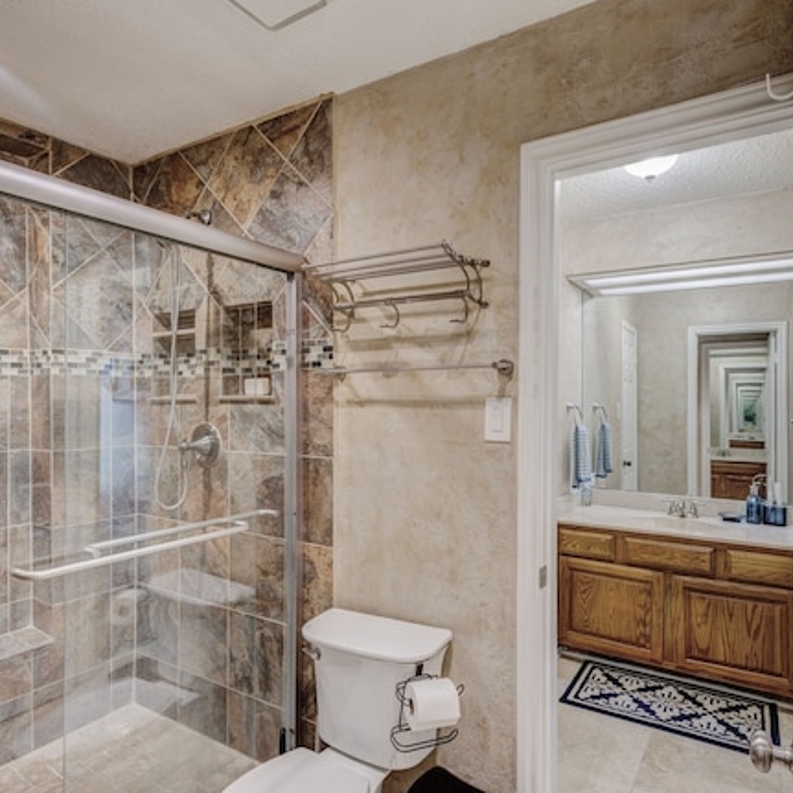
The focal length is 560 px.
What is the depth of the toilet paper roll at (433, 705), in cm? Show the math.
Edges: (405, 709), (460, 709)
Physical size ≈ 14.4 cm
Size in pixels = 460 − 405 = 55 px
Depth = focal length × physical size ÷ size in pixels = 560 × 14.4 ÷ 55 = 146.6 cm
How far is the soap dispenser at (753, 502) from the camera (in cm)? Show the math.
Edges: (757, 474), (754, 524)
Physical size ≈ 25.7 cm
Size in pixels = √((757 − 754)² + (524 − 474)²) = 50 px
Depth = focal length × physical size ÷ size in pixels = 560 × 25.7 ÷ 50 = 287.8 cm
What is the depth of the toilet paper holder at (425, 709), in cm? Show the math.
Edges: (424, 675), (424, 749)
Physical size ≈ 20.5 cm
Size in pixels = 749 − 675 = 74 px
Depth = focal length × physical size ÷ size in pixels = 560 × 20.5 ÷ 74 = 155.1 cm
